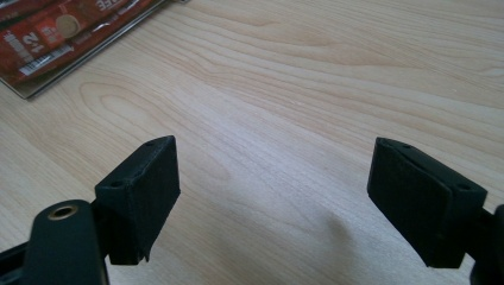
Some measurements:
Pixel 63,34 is 1 in above the table.
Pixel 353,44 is 0 in above the table.
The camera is 5 in above the table.
